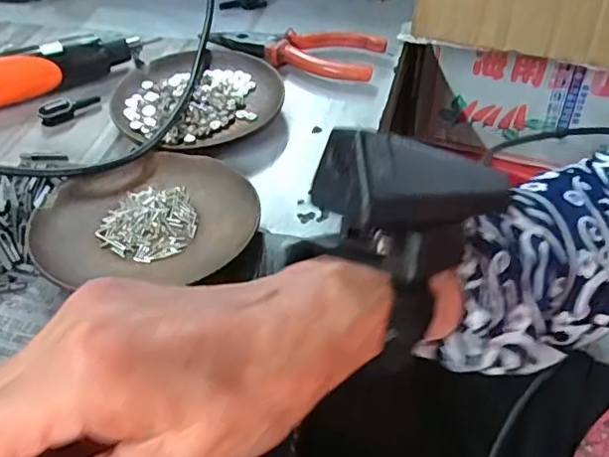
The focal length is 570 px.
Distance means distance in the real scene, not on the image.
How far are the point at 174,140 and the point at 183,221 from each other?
0.074m

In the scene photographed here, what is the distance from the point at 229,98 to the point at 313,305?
0.238 metres

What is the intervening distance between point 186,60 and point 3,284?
0.699 feet

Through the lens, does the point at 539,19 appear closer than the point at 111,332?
No

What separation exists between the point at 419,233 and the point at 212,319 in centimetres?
7.2

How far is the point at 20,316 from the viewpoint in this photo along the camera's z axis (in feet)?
0.897

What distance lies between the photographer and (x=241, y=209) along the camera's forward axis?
0.997ft

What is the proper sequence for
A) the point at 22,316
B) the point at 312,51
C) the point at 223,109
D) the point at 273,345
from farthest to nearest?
the point at 312,51 → the point at 223,109 → the point at 22,316 → the point at 273,345

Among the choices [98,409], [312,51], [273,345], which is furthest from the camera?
[312,51]

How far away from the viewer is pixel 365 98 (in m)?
0.402

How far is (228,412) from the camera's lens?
16.1 cm

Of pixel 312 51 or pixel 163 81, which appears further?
pixel 312 51

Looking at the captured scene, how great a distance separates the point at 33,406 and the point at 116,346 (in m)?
0.026

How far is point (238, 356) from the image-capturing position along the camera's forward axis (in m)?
0.163

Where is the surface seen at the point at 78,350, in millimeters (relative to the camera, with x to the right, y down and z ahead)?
(-58, 31, 146)

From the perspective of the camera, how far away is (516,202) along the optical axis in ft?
0.817

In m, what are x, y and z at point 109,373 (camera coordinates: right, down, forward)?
(-0.050, 0.037, 0.146)

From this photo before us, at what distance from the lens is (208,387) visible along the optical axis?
156 millimetres

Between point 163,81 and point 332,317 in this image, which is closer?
point 332,317

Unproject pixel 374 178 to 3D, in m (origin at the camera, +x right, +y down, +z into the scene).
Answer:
(0.022, -0.016, 0.179)

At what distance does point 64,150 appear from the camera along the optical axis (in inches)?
14.46

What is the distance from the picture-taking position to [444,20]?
432 mm

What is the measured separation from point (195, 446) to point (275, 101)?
0.267 m
